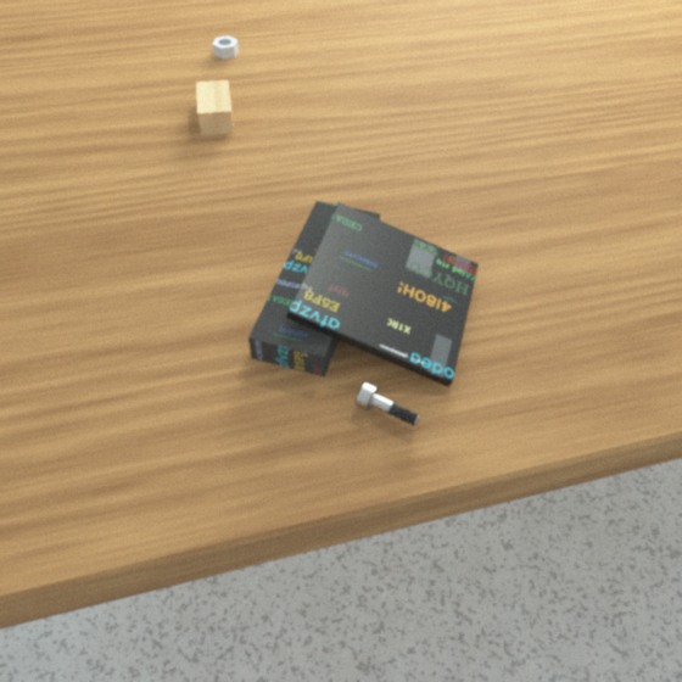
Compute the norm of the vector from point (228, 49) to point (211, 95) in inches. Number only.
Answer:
3.0
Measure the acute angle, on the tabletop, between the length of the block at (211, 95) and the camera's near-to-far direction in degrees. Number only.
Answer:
11
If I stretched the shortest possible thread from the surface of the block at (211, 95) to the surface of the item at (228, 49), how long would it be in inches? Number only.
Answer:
2.3
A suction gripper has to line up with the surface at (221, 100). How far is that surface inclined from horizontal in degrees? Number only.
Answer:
0
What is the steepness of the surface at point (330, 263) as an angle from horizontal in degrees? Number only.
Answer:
16
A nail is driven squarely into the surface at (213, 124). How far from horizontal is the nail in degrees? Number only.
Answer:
0
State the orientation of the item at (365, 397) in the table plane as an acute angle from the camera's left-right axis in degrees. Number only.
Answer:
30
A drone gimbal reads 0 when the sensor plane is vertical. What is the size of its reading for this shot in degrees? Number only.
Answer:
52
